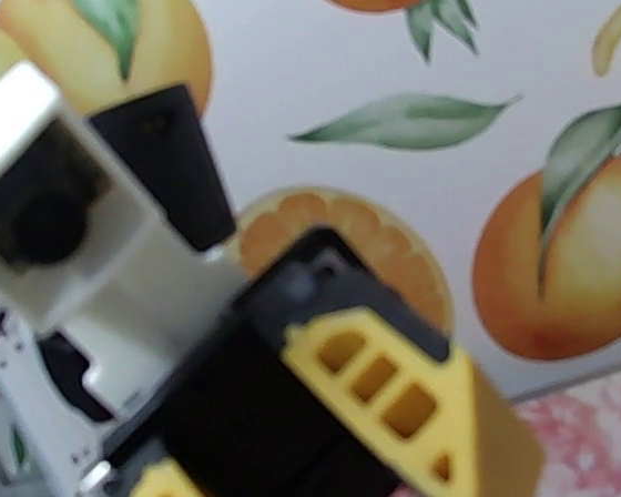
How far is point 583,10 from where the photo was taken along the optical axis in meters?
0.756

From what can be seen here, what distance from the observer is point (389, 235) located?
2.679ft

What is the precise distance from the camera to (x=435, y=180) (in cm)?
80.2

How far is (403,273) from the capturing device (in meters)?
0.834

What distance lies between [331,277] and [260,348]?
2.5 cm

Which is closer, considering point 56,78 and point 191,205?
point 191,205

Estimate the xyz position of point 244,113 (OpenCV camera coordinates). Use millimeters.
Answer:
(-68, -138, 754)

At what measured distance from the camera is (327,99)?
2.490ft

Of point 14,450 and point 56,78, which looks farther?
point 14,450

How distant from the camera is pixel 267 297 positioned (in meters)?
0.174

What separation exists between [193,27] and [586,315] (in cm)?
58.0

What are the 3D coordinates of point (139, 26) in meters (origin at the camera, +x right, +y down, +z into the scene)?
(-0.174, -0.224, 0.712)

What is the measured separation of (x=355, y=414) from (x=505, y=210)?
72.3cm

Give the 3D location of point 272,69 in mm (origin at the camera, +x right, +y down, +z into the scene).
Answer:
(-40, -182, 742)

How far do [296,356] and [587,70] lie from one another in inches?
28.86

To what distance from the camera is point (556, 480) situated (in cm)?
67.3

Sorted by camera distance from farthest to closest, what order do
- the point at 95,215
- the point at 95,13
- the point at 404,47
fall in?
the point at 404,47 → the point at 95,13 → the point at 95,215

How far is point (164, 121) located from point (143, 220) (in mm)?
90

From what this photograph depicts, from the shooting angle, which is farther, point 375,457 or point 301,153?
point 301,153

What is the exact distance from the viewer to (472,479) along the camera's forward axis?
11.5cm

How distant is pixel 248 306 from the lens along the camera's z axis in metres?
0.177

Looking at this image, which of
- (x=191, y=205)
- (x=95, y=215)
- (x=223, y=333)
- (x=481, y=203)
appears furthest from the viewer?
(x=481, y=203)

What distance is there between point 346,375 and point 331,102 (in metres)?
0.640
